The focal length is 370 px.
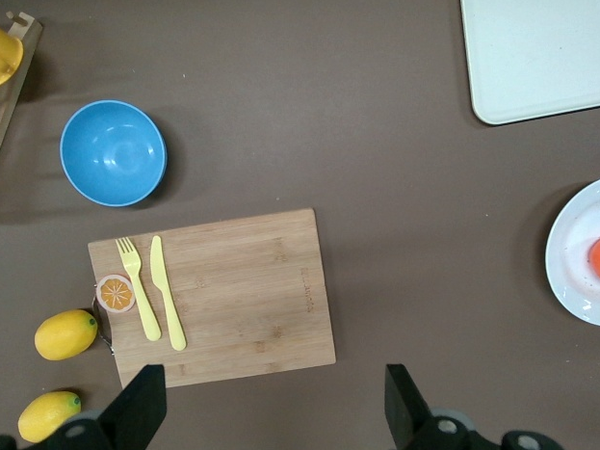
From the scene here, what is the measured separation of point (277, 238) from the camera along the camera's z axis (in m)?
0.535

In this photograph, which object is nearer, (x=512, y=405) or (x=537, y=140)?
(x=537, y=140)

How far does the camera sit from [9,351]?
56.2 centimetres

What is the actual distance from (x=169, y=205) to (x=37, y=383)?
35.1 centimetres

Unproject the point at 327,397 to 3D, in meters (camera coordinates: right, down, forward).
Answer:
(0.044, 0.270, 0.578)

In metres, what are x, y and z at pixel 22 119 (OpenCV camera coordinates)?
(-0.390, -0.147, 0.522)

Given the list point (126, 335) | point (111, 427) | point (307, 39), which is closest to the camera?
point (111, 427)

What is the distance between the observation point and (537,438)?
0.094 meters

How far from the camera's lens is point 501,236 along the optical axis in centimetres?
55.2

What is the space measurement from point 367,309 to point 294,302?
11.2 cm

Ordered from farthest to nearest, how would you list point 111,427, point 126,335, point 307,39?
point 126,335 → point 307,39 → point 111,427

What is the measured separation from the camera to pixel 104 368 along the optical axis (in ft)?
1.861

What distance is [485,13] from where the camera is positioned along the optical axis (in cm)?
51.2

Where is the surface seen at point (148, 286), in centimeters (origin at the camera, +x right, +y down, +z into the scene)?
(-22.0, 9.0, 54.0)

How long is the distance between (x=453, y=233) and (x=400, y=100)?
20.7 cm

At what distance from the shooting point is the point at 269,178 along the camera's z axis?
1.761ft

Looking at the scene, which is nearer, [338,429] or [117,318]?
[117,318]

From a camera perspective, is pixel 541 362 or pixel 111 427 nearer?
pixel 111 427

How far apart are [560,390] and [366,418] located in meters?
0.311

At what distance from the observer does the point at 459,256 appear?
554mm

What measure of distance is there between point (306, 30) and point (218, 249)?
0.327 metres

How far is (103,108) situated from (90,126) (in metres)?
0.033

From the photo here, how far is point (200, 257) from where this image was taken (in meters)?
0.537
